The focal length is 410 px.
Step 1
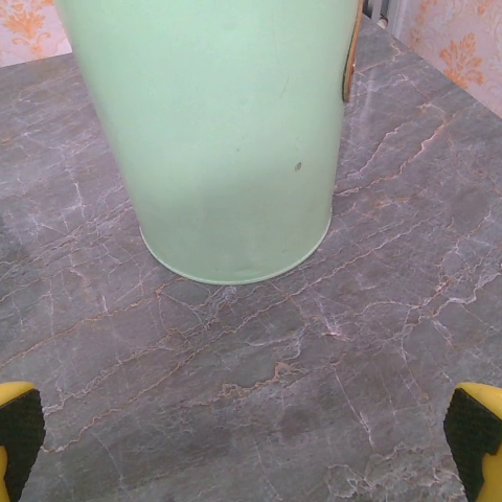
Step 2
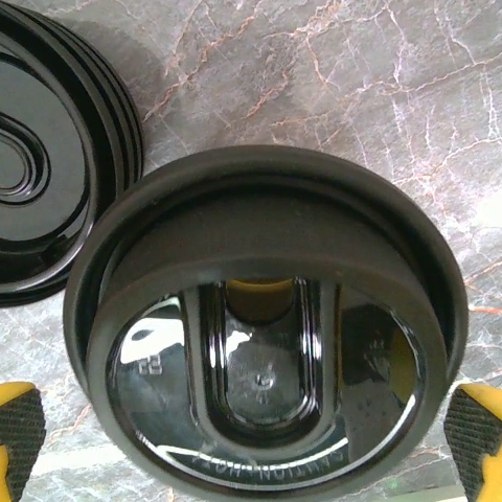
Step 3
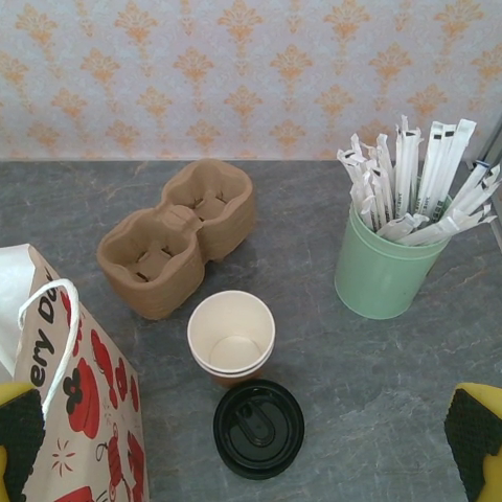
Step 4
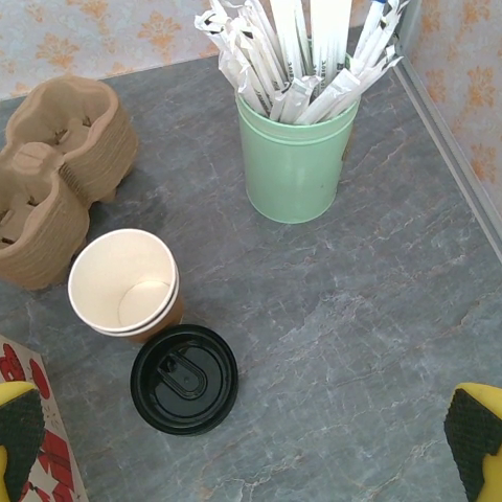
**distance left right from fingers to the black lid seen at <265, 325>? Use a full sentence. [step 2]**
To line the gripper up with the black lid seen at <265, 325>, it needs to move 0.4 cm right.

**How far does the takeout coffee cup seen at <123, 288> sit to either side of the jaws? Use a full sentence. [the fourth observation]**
The arm's lateral step to align the jaws with the takeout coffee cup seen at <123, 288> is 11.8 cm left.

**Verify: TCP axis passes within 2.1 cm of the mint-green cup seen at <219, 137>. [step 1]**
No.

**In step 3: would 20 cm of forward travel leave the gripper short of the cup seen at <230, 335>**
Yes.

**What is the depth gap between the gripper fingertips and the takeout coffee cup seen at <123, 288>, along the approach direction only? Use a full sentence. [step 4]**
The approach depth from the fingertips to the takeout coffee cup seen at <123, 288> is about 27.9 cm.

